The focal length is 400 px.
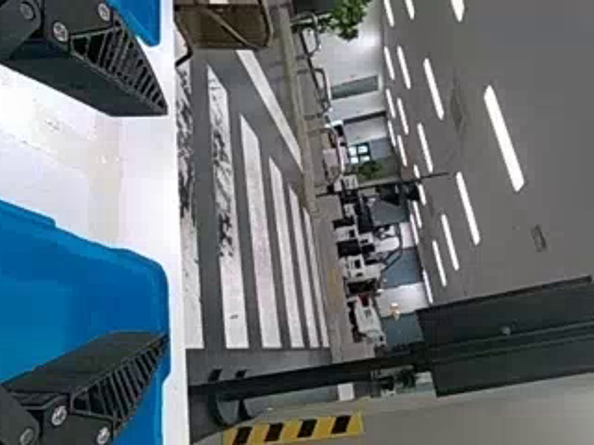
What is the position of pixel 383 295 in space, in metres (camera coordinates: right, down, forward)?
(1.792, 1.521, 8.302)

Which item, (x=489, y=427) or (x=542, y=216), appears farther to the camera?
(x=542, y=216)

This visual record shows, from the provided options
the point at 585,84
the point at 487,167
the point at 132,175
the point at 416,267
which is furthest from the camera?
the point at 416,267

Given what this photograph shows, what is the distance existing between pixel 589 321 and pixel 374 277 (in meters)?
6.92

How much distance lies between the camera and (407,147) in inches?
272.62

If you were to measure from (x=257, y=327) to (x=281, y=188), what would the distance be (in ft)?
7.59

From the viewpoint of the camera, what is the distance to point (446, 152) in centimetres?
665.3

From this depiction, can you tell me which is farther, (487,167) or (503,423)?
(487,167)

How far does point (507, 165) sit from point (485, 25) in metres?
1.56

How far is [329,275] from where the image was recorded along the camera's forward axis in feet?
25.00

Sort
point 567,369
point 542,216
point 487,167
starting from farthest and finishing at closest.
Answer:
point 487,167, point 542,216, point 567,369

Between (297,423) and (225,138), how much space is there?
7.446ft

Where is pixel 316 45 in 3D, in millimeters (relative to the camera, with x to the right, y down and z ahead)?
(336, -3029, 6840)

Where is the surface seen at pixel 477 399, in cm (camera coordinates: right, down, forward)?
(95.2, 93.3, 207.5)

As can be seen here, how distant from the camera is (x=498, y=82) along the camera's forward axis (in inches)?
167.33

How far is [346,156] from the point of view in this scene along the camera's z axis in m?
7.43

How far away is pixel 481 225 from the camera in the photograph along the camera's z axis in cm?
598.7

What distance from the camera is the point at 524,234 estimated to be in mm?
4433

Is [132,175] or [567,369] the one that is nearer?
[132,175]

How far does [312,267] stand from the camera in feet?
20.79

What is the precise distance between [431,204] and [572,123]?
4.40m

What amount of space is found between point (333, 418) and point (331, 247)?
549.6cm

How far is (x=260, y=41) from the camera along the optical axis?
1997mm
